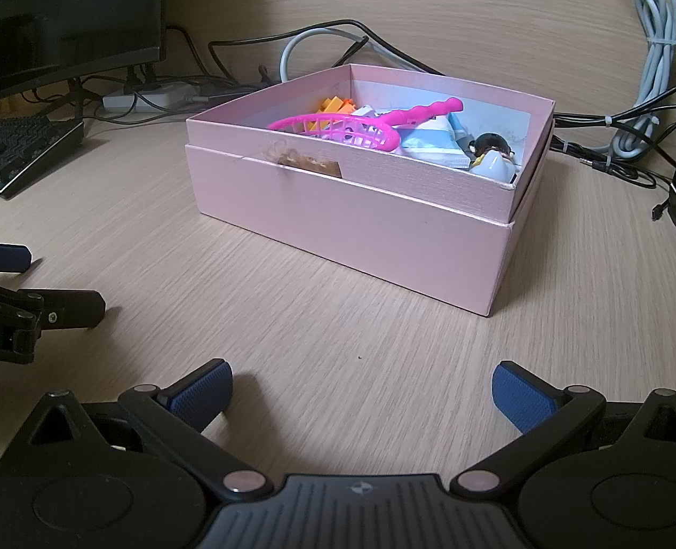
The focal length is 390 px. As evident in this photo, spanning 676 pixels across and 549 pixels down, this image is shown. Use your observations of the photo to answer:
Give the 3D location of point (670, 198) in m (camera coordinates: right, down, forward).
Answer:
(0.293, -0.066, 0.258)

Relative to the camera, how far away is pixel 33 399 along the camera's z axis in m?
0.14

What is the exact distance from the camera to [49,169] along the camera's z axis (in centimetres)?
37.1

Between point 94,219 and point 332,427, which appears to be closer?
point 332,427

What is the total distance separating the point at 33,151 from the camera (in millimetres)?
343

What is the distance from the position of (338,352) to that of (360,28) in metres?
0.34

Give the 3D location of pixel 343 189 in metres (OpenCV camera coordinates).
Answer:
(0.002, -0.039, 0.183)

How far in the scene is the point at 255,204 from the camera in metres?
0.22

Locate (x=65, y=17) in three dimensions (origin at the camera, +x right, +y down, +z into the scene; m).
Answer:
(-0.389, -0.352, 0.372)

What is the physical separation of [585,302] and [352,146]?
0.14 metres

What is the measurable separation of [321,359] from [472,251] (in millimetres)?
79

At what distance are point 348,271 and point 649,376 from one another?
0.542ft

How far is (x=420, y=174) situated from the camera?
6.27 inches

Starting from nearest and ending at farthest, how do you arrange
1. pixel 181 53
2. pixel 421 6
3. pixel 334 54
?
pixel 421 6
pixel 334 54
pixel 181 53

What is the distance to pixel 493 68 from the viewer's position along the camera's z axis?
13.80 inches

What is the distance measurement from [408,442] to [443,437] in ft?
0.04

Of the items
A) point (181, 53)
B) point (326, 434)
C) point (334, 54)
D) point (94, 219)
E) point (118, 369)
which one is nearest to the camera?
point (326, 434)

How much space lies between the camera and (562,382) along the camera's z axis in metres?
0.15

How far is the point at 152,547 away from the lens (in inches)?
1.54

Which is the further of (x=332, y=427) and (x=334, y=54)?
(x=334, y=54)

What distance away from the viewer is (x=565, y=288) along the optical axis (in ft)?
0.64

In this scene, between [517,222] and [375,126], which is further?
[375,126]

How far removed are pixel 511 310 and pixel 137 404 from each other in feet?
0.55
